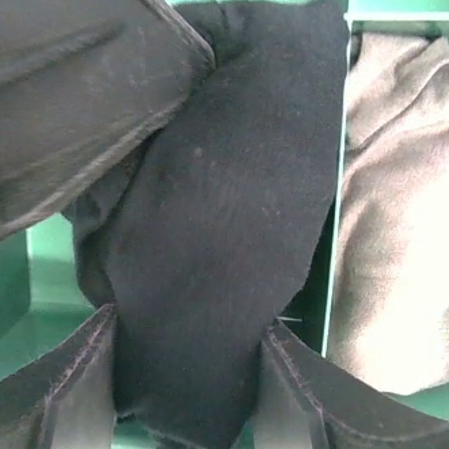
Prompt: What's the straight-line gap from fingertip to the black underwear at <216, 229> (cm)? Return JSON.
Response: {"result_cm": 3.8}

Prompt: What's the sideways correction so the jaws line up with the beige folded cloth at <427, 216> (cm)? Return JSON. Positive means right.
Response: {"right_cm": 7.0}

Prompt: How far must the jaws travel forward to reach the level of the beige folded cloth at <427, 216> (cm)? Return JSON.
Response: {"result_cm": 2.5}

